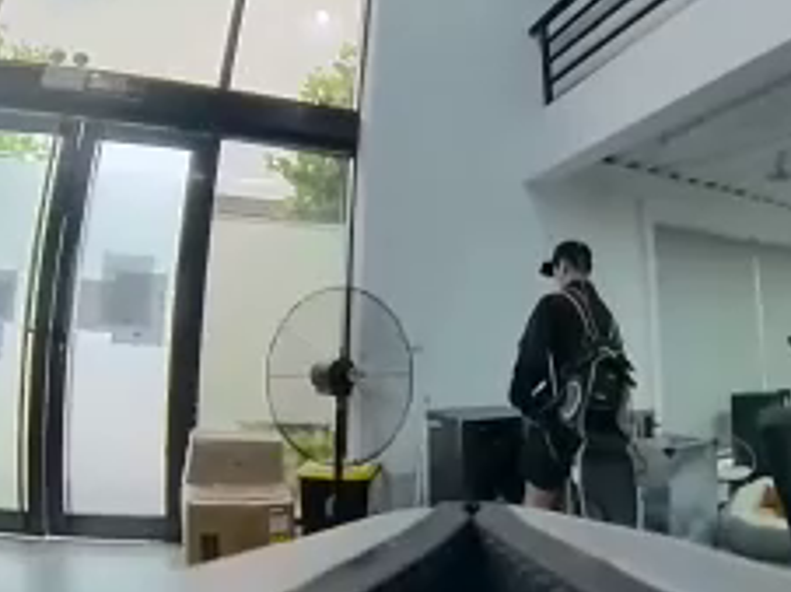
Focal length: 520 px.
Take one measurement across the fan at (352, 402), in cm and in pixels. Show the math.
Real size ~ 69.2 cm
Endpoints: (271, 402), (411, 402)
Size in the image = 411 - 271 = 140 px
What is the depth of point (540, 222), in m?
3.671
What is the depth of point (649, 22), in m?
3.021
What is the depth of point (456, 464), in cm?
238.4
